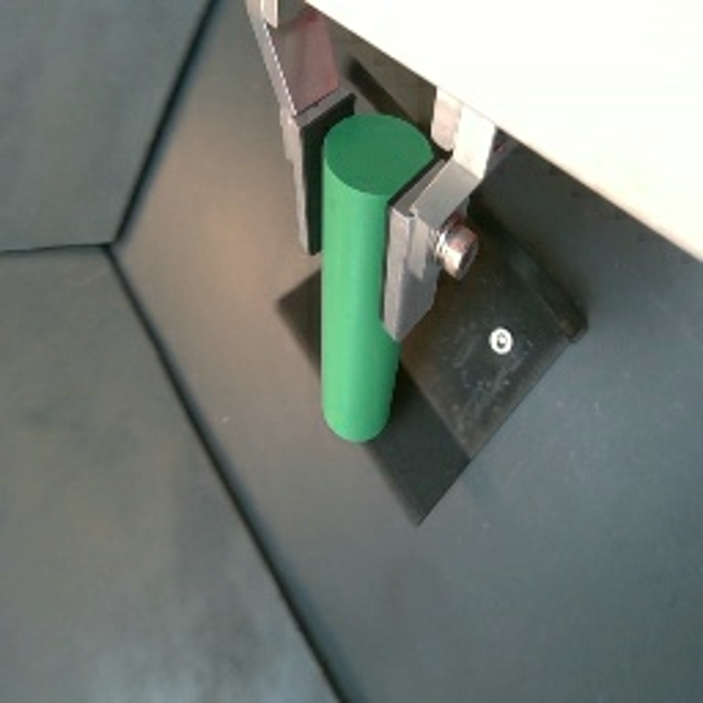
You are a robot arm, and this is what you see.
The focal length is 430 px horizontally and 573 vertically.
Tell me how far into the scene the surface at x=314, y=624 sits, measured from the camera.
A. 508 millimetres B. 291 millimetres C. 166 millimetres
B. 291 millimetres
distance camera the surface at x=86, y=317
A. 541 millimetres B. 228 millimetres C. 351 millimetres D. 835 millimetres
C. 351 millimetres
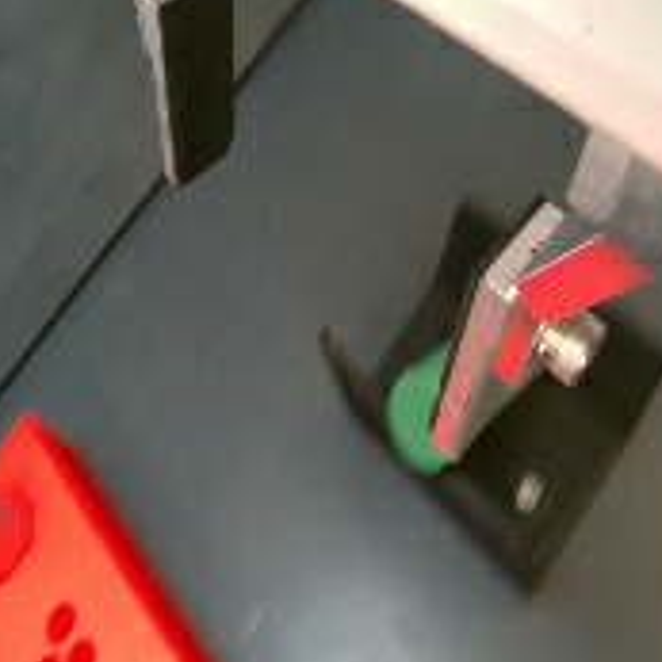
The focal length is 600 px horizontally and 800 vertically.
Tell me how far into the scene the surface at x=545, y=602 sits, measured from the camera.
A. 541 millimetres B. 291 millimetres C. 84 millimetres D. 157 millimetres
B. 291 millimetres
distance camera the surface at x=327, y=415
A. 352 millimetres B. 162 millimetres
A. 352 millimetres
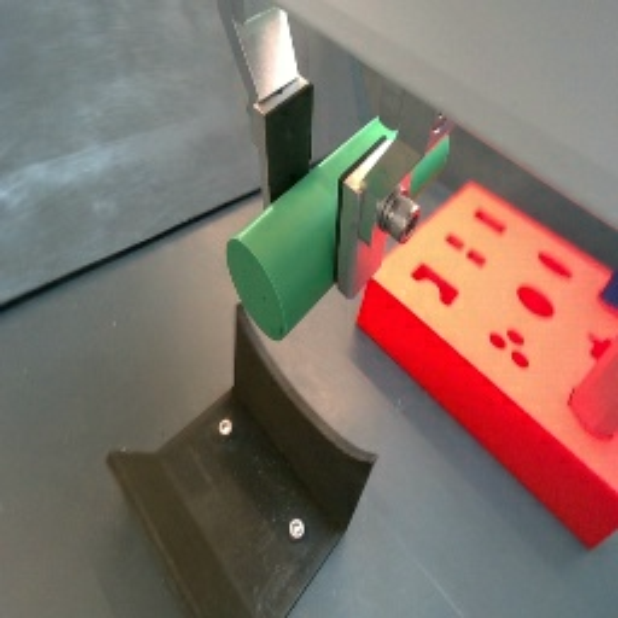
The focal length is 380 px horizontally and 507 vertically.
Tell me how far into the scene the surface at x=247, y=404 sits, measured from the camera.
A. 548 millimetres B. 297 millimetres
B. 297 millimetres
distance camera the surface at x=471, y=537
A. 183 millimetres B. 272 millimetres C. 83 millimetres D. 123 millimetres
B. 272 millimetres
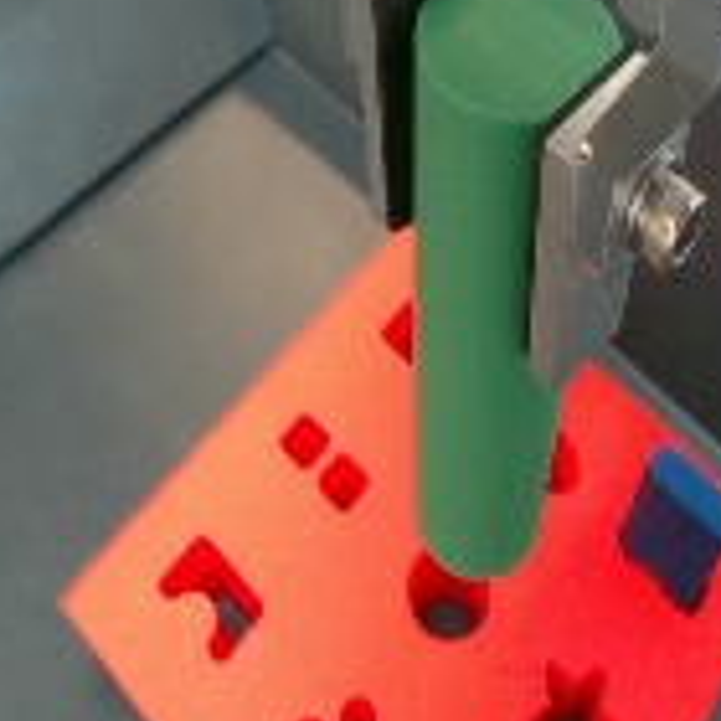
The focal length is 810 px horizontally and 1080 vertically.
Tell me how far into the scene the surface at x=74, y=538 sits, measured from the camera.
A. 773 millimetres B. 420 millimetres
B. 420 millimetres
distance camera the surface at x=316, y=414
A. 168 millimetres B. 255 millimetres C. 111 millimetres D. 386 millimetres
D. 386 millimetres
